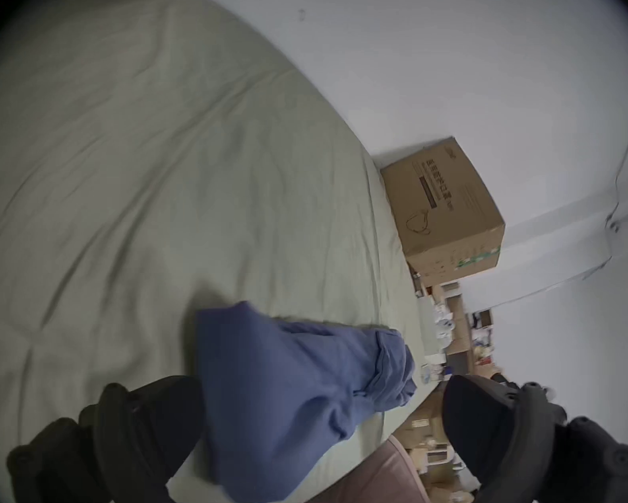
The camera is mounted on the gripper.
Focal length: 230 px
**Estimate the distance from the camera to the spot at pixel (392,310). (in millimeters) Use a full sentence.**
The range from the camera to the spot at pixel (392,310) is 558 millimeters.

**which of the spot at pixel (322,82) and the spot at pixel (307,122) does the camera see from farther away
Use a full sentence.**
Of the spot at pixel (322,82) and the spot at pixel (307,122), the one farther from the camera is the spot at pixel (322,82).

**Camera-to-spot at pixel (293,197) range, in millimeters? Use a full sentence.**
The distance between the lens and the spot at pixel (293,197) is 329 millimeters.

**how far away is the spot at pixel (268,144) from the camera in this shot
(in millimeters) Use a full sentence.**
Along the camera's viewing axis, the spot at pixel (268,144) is 326 millimeters out.

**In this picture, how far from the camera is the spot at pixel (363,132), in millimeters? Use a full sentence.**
In this image, the depth of the spot at pixel (363,132) is roughly 1047 millimeters.

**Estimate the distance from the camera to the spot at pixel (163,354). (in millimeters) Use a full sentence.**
The spot at pixel (163,354) appears at a camera distance of 121 millimeters.

